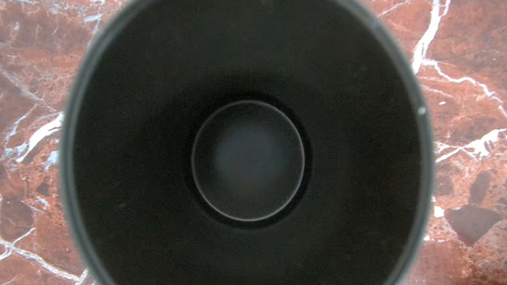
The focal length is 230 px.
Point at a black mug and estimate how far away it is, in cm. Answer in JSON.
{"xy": [247, 158], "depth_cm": 13.8}
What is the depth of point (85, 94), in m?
0.05
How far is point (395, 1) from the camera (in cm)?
13.6
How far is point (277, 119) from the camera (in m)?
0.14
